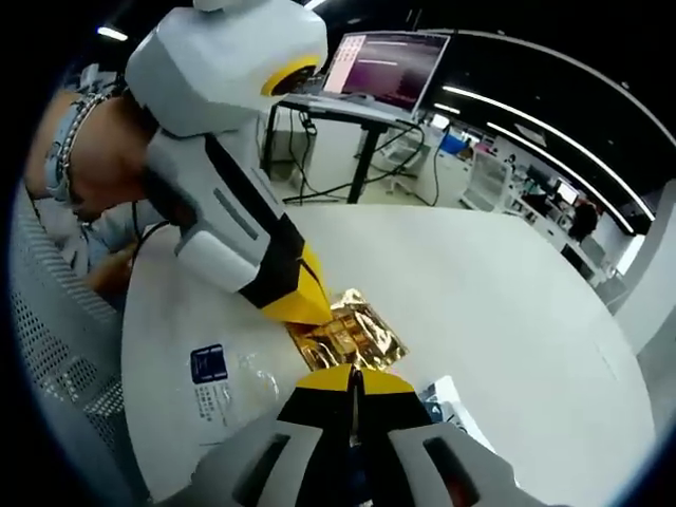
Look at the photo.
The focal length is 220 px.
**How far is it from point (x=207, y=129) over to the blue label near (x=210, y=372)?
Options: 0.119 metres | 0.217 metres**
0.119 metres

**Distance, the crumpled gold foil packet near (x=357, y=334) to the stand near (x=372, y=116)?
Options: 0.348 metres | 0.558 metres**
0.348 metres

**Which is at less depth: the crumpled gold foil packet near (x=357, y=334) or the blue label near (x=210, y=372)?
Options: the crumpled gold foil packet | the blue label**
the blue label

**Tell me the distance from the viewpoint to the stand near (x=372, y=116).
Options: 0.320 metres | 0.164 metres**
0.320 metres

